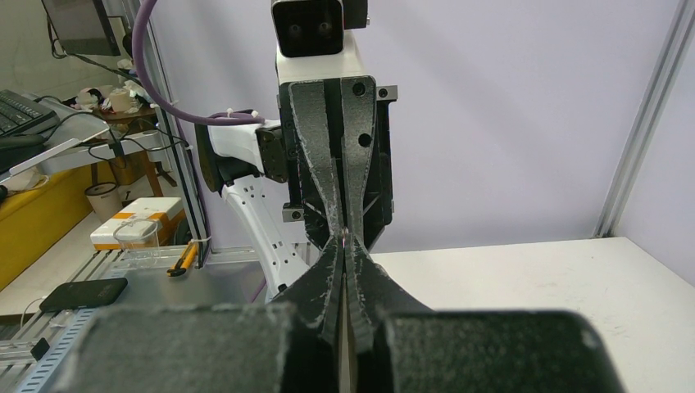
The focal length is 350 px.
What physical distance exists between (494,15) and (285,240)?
22.50 inches

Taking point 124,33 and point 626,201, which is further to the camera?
point 626,201

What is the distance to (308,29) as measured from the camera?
8.70 inches

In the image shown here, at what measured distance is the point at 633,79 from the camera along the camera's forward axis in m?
0.740

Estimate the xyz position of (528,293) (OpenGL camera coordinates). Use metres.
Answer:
(0.364, -0.190, -0.711)

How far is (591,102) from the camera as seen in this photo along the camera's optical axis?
0.759 meters

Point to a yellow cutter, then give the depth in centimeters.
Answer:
(184,260), 81.0 centimeters

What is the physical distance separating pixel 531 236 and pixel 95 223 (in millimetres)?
2813

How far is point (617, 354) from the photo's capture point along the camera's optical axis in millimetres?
581

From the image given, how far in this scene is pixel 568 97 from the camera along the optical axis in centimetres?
75.1

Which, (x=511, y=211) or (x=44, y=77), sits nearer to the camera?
(x=511, y=211)

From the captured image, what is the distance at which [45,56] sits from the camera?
2.716m

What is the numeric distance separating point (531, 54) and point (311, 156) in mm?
685

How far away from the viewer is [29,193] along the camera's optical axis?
216.6 centimetres

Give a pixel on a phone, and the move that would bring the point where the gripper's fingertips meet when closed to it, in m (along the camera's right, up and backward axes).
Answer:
(82, 292), offset (-0.561, -0.179, -0.591)

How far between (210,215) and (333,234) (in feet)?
2.363

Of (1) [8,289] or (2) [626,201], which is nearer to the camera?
(2) [626,201]

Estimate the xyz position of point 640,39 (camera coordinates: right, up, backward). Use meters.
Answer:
(0.586, 0.321, -0.703)

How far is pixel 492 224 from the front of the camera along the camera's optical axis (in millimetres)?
894
